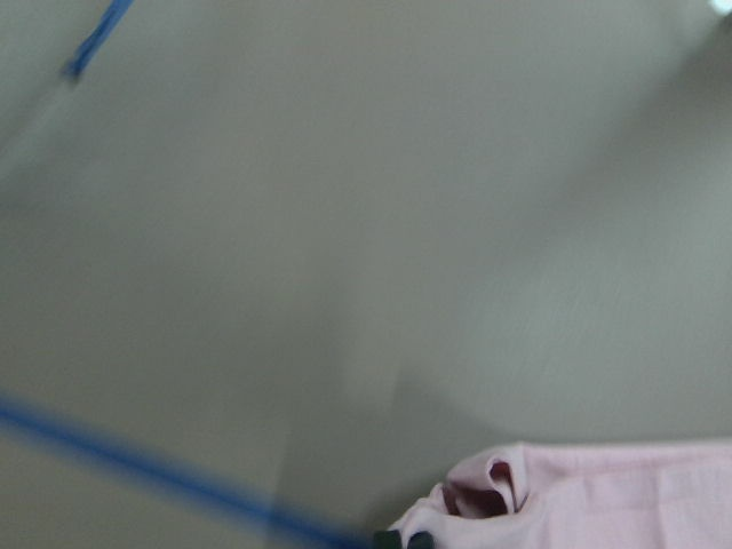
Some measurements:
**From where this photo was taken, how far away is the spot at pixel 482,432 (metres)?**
0.247 m

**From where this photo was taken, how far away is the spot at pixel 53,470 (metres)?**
0.203 m

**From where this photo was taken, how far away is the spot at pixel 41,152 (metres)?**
0.256 m

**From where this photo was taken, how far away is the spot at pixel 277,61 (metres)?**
0.312 m

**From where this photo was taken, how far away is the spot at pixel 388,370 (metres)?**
0.249 m

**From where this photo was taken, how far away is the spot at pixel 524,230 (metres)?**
0.301 m

